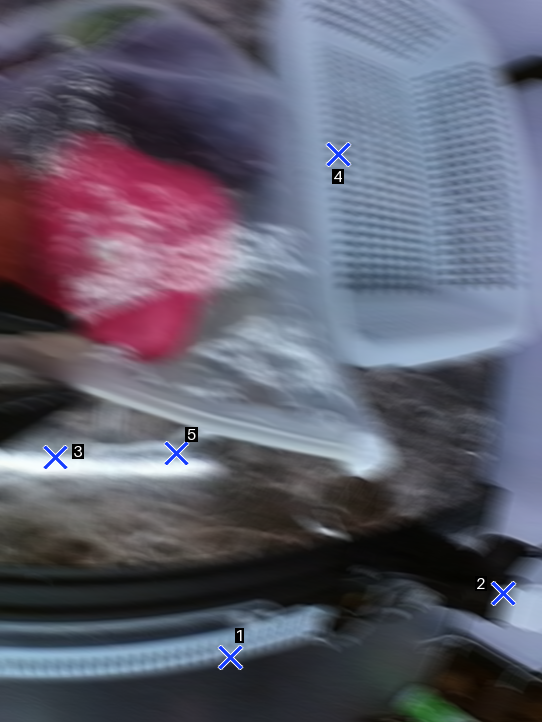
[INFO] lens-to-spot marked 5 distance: 26.6 cm
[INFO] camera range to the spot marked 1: 29.6 cm
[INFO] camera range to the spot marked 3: 22.4 cm
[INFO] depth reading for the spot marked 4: 31.1 cm
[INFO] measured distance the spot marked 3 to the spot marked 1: 26.1 cm
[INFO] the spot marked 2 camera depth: 25.8 cm
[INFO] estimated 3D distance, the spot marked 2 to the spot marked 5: 31.3 cm
